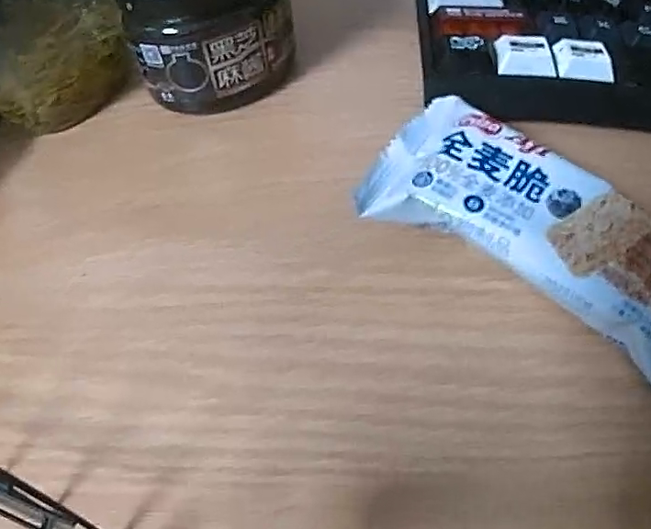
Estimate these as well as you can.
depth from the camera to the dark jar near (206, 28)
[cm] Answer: 18.6 cm
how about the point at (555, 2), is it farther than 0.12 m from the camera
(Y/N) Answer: Y
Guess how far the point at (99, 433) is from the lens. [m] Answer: 0.157 m
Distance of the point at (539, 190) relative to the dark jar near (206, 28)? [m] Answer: 0.125 m
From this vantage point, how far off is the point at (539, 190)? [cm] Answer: 15.4 cm
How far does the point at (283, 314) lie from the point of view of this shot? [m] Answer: 0.170 m
